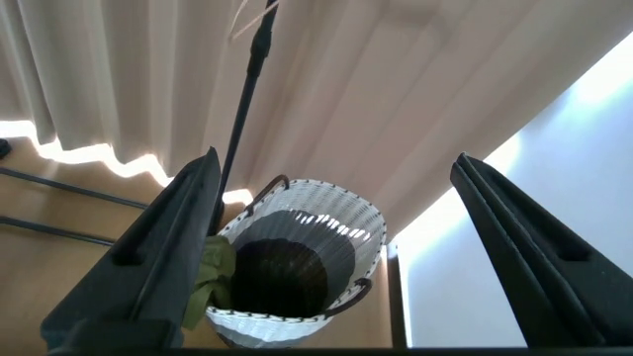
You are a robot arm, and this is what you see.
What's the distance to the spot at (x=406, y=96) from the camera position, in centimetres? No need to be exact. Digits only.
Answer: 101
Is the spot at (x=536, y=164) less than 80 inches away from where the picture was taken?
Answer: yes
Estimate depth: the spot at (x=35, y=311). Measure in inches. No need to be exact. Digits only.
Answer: 33
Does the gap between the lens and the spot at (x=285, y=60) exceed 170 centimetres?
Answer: no
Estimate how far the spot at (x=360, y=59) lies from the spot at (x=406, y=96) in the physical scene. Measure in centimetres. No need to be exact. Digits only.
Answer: 20
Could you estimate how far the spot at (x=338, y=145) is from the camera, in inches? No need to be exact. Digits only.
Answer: 47
